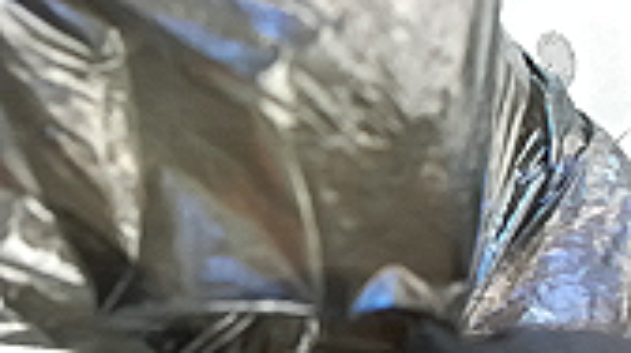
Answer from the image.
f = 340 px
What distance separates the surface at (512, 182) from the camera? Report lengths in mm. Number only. 126
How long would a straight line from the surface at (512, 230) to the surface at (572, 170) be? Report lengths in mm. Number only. 36
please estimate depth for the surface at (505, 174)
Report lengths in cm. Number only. 12.3
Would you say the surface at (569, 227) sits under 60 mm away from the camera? No.
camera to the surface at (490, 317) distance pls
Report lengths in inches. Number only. 4.9
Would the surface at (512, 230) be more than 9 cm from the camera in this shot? Yes.
